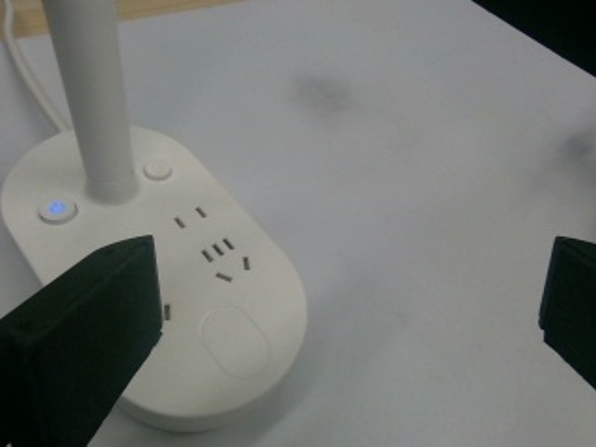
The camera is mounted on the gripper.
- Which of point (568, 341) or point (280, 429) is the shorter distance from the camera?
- That's point (568, 341).
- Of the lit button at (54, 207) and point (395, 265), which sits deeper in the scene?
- Point (395, 265) sits farther back.
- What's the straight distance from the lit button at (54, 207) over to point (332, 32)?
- roughly 34.1 centimetres
